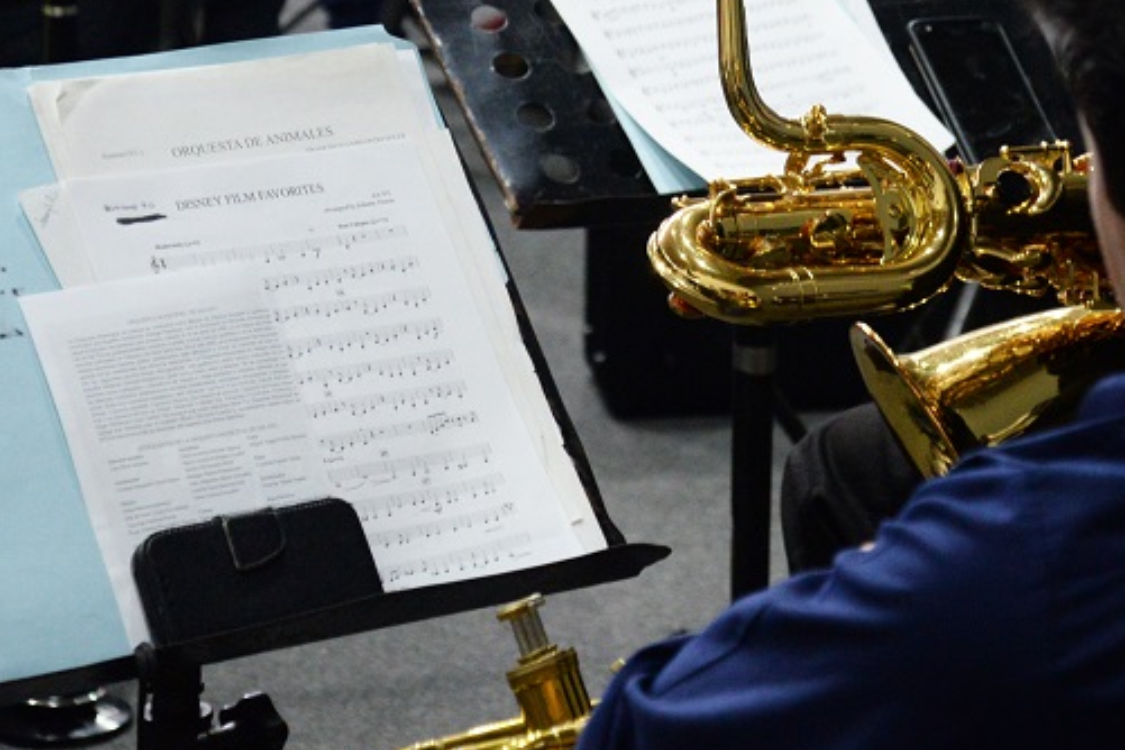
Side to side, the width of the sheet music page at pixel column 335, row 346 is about 0.8 feet.
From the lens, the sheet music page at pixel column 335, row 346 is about 6.0 feet away.
